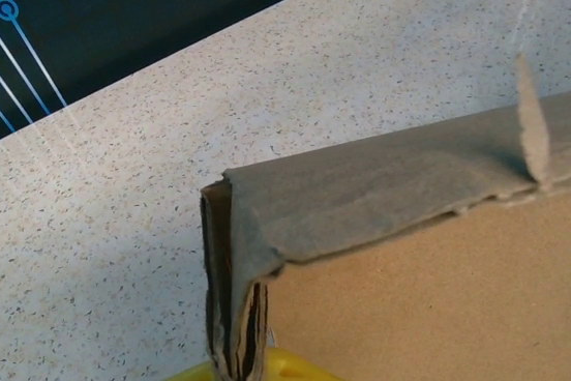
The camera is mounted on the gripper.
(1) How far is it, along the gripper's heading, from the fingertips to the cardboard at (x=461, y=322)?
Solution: 0.050m
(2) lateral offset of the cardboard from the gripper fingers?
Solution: 0.080m right
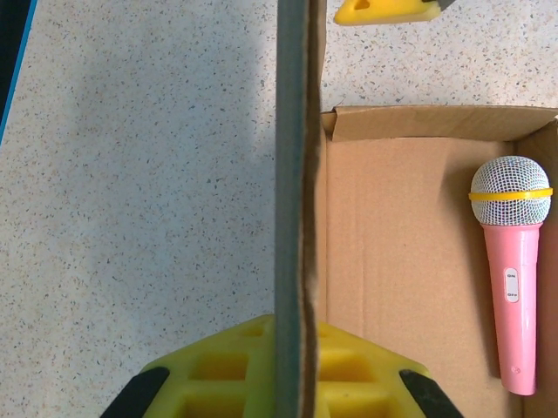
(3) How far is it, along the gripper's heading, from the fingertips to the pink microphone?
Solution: 0.152m
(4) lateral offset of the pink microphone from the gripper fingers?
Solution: 0.160m right
